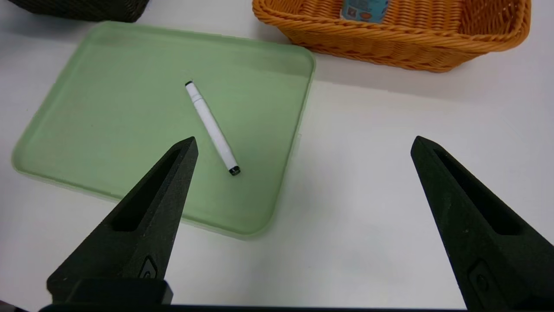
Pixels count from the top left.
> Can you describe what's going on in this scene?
A white tabletop is seen from above, with a green tray on the left holding a slim white pen-like object. An orange-brown woven basket with something blue in it sits at the top right, and part of a dark item shows at the top left. Two black gripper fingers reach in from the lower left and right, with nothing held between them.
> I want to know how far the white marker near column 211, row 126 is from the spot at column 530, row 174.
About 15 inches, straight-line.
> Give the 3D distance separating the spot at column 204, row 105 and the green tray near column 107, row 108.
About 6 inches apart.
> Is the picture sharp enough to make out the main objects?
Yes, reasonably sharp
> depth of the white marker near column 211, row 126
14 inches or so.
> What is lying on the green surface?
A white marker with dark ends
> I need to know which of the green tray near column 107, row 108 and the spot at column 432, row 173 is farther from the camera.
The green tray near column 107, row 108 is deeper.
